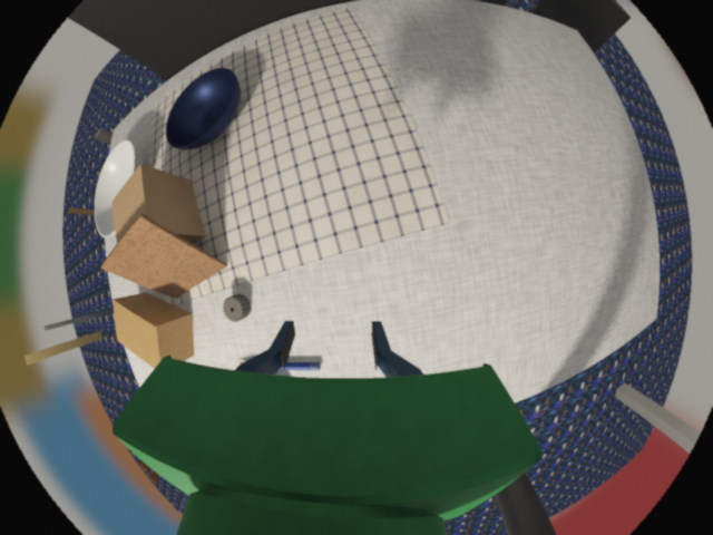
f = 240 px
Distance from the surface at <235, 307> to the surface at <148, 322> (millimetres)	131
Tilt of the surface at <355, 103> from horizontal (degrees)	0
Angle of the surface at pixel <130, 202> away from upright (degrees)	90
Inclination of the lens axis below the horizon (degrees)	83
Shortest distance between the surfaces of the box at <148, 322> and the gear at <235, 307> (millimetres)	80
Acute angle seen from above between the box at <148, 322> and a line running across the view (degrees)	11
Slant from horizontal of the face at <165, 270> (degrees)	63
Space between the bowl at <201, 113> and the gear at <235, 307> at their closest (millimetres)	200
